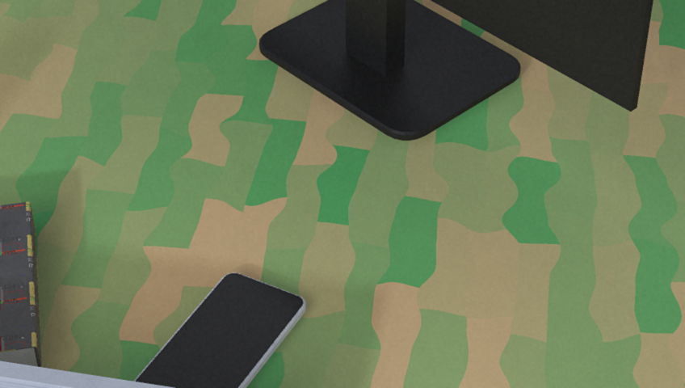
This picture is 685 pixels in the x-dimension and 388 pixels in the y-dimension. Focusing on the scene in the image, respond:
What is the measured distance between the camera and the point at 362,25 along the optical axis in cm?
139.5

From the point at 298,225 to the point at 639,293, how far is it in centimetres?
29.0

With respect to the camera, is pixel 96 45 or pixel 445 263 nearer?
pixel 445 263

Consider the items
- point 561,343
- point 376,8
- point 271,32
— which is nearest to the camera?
point 561,343

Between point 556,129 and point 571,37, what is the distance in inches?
5.80

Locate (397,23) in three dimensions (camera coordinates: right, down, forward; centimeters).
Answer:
(5.2, -15.8, 137.8)

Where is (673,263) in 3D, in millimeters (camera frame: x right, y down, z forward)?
(273, 58, 1219)

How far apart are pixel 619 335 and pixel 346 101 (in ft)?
1.188

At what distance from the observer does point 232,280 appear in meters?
1.196

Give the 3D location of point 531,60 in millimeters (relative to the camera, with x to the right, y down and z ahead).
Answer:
(184, -130, 1441)

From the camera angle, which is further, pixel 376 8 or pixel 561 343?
pixel 376 8

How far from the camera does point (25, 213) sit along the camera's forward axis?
1228mm

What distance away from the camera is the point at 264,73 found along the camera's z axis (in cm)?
142.7

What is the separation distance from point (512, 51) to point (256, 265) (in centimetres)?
38.7

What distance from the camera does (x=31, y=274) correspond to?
3.848 ft

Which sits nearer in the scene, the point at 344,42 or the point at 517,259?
the point at 517,259

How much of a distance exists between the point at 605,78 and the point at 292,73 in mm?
332

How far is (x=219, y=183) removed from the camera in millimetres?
1302

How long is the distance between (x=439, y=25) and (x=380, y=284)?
366 mm

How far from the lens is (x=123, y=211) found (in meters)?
1.274

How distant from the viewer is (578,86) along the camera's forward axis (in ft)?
4.619

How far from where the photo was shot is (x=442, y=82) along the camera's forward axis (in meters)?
1.397

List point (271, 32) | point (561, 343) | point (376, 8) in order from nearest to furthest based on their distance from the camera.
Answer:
point (561, 343) → point (376, 8) → point (271, 32)
